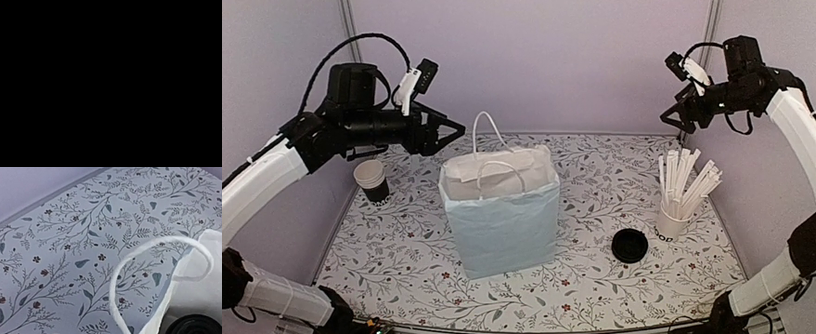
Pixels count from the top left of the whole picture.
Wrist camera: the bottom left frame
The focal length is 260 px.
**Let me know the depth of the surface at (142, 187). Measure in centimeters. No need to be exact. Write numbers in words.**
Seventy-one centimetres.

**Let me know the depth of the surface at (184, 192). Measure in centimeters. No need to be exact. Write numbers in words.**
Seventy centimetres.

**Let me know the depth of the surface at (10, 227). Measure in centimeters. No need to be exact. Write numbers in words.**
Fifty-nine centimetres.

